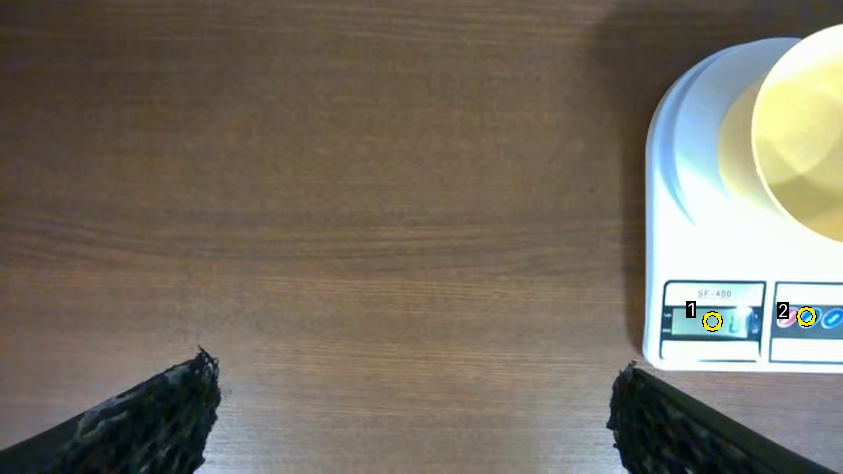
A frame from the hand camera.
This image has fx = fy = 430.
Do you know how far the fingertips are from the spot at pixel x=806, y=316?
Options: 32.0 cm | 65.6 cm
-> 32.0 cm
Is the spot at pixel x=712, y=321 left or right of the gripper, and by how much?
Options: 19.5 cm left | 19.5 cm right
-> 19.5 cm right
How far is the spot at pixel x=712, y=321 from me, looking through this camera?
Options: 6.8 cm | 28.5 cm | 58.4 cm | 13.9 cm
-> 28.5 cm
